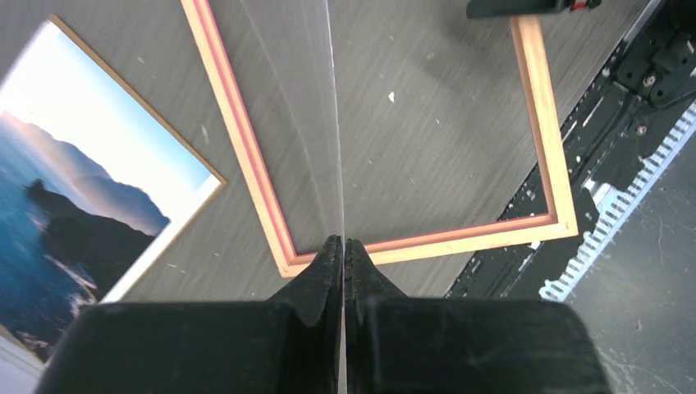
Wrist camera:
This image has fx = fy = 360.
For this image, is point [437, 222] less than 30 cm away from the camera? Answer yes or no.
no
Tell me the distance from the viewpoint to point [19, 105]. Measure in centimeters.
46.4
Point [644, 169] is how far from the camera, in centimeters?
41.8
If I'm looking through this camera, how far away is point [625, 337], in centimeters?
44.9
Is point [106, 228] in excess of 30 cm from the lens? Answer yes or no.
yes
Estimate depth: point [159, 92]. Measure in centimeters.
44.9
